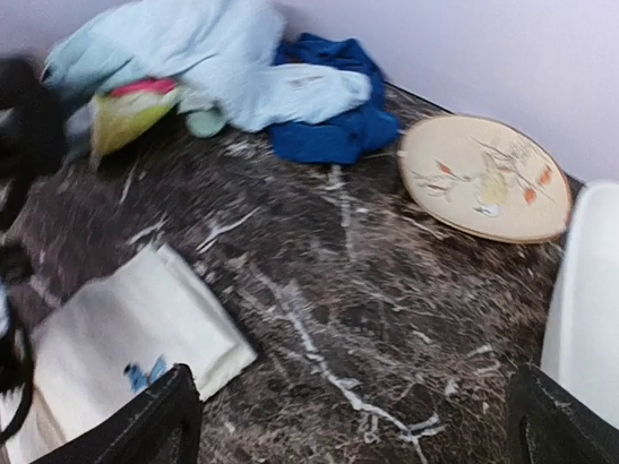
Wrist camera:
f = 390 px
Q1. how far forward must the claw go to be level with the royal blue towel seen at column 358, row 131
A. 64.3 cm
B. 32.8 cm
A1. B

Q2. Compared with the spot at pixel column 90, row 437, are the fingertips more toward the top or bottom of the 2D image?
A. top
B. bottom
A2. A

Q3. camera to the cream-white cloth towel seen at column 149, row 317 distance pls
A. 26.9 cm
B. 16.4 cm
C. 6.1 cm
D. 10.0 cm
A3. A

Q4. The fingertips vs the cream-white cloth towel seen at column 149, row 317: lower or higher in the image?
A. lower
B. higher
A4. A

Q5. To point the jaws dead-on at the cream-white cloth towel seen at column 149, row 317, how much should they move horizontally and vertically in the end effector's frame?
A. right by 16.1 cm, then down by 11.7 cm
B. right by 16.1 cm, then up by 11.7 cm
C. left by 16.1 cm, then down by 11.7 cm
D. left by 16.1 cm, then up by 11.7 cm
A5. C

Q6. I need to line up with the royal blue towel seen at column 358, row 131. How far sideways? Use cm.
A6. Right by 0.5 cm.

